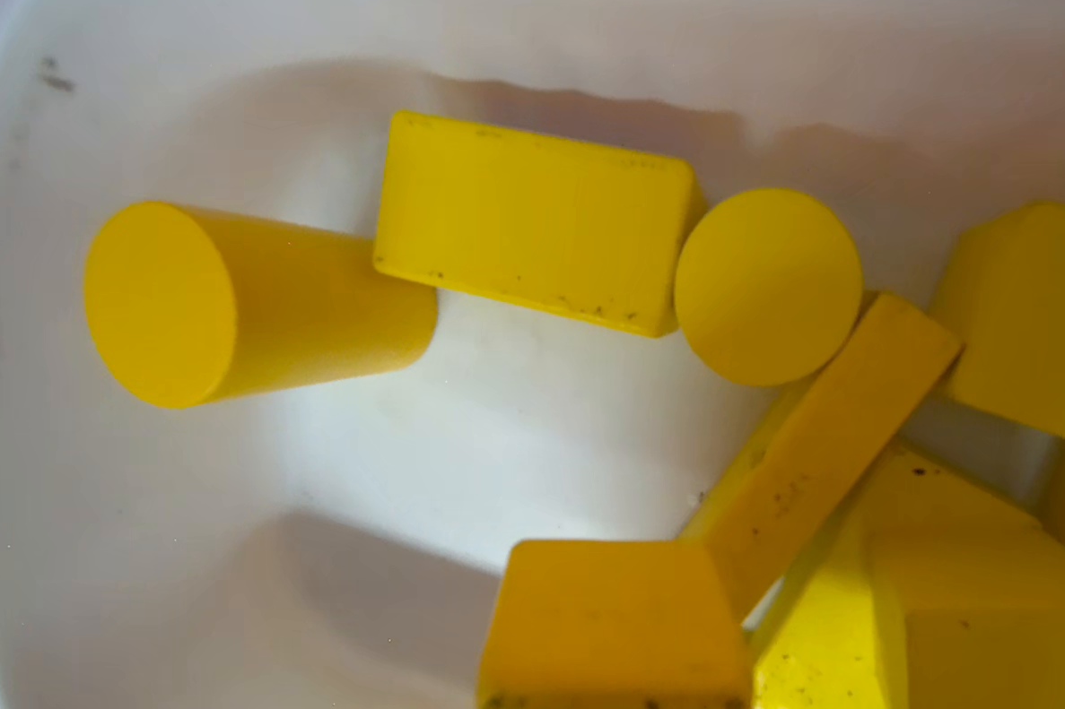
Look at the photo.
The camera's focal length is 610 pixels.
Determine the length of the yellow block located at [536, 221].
5.7cm
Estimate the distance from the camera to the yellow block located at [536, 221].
10.7cm
